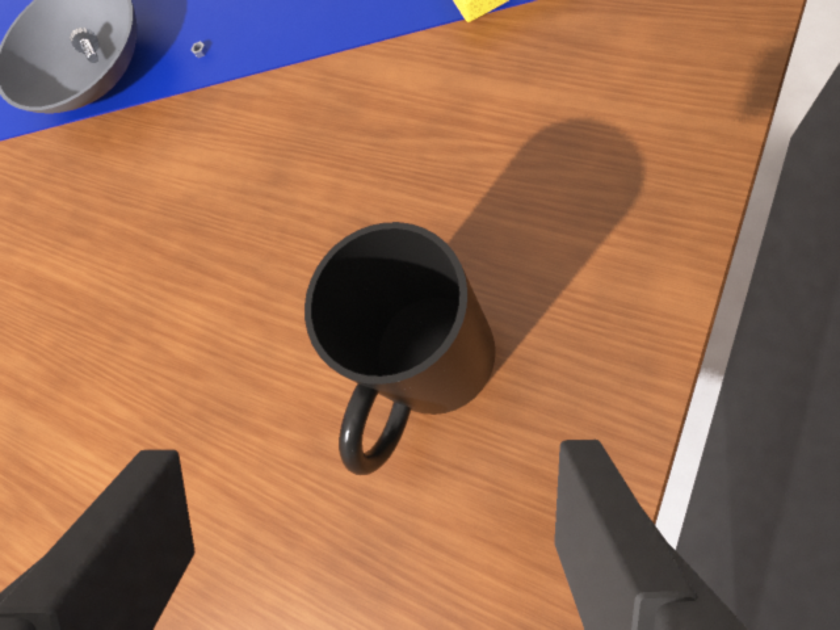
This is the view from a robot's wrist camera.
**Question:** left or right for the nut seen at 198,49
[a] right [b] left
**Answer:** [b]

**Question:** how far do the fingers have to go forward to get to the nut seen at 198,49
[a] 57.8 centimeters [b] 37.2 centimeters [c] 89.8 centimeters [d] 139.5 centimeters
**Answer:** [b]

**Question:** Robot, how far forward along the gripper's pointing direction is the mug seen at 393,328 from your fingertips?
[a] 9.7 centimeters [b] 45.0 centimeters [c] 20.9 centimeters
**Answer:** [c]

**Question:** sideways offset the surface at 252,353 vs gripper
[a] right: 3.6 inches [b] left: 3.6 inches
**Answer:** [b]

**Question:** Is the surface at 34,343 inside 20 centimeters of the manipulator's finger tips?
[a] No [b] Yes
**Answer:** [a]

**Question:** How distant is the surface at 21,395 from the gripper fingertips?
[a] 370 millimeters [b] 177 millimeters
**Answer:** [a]

